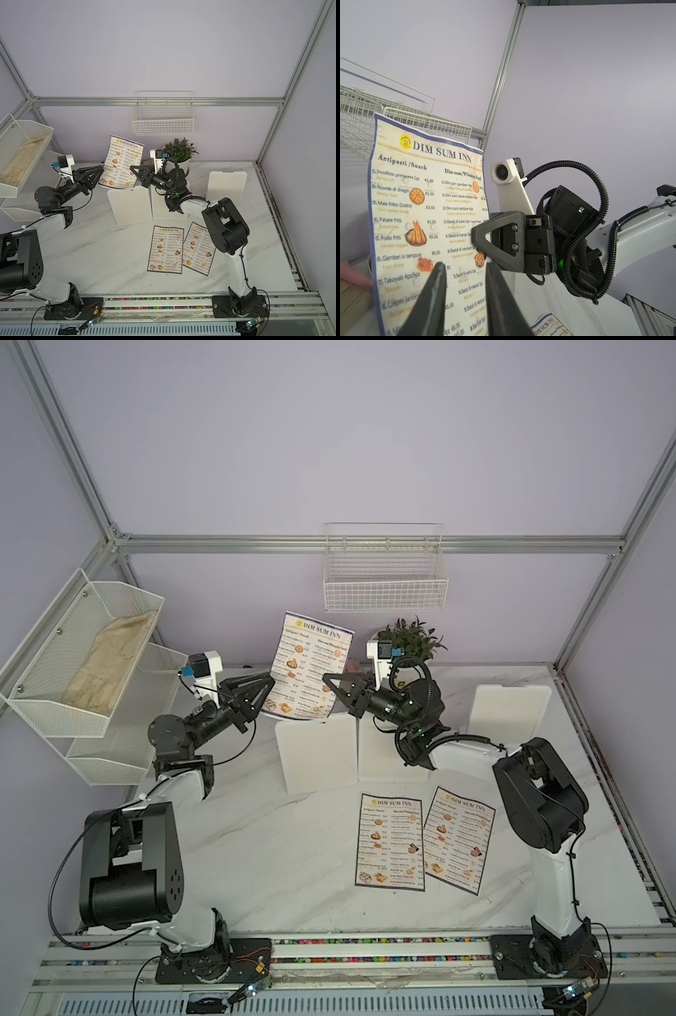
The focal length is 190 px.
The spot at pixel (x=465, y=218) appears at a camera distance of 7 in.
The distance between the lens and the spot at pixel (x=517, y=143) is 36 in.
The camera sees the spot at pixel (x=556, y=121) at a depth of 34 in.
